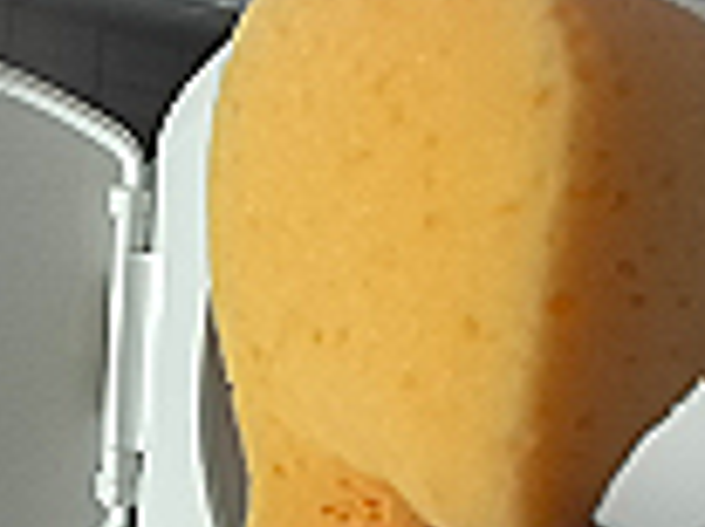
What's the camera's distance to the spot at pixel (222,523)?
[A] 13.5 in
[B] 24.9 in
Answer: A
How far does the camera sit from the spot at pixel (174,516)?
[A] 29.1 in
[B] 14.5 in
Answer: B
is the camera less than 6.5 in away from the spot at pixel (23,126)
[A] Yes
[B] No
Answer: B
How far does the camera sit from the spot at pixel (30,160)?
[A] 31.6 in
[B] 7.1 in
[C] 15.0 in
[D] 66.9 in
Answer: C
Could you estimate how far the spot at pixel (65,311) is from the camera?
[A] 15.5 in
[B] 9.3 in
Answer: A
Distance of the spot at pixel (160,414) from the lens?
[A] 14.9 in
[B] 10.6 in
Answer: A
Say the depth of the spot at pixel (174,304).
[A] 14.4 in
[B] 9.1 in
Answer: A
